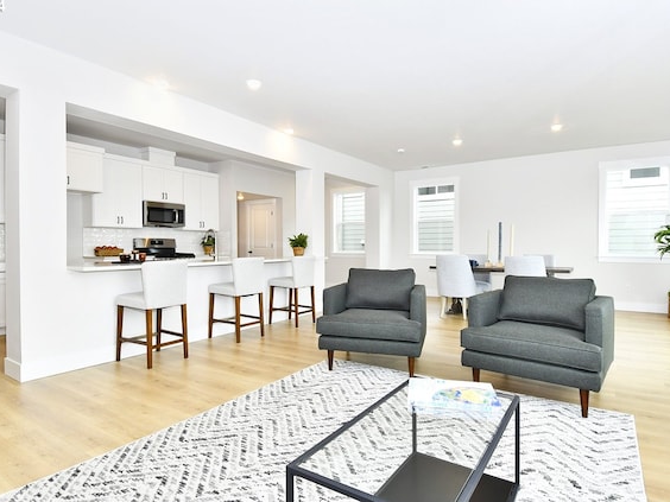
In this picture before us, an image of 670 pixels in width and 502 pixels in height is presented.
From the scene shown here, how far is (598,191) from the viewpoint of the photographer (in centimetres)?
674

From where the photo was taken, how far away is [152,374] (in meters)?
3.42

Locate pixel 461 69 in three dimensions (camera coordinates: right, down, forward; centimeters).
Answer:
(112, -162, 368)

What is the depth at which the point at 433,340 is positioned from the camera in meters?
4.61

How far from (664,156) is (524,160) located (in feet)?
6.40

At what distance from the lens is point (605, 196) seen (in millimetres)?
6694

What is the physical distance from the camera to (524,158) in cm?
736

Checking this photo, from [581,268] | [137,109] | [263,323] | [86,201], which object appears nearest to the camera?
[137,109]

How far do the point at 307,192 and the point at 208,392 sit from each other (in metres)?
3.71

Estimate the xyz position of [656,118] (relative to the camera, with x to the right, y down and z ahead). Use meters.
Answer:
(3.95, -1.64, 5.12)

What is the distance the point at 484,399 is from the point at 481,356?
45.0 inches

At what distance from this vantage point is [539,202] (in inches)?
286

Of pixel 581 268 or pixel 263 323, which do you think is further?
pixel 581 268

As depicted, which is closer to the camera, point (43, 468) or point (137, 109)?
point (43, 468)

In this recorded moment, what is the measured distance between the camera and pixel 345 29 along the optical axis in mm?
2985

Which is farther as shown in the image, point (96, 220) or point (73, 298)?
point (96, 220)

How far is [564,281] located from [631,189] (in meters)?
4.60

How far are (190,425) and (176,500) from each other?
2.39 feet

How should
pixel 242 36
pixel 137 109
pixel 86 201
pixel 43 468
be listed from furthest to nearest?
pixel 86 201 > pixel 137 109 > pixel 242 36 > pixel 43 468

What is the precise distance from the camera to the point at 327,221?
32.2 feet

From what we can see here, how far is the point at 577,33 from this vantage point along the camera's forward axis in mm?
3062

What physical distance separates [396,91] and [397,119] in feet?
3.00

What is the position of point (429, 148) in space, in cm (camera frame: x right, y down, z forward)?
(152, -165, 667)
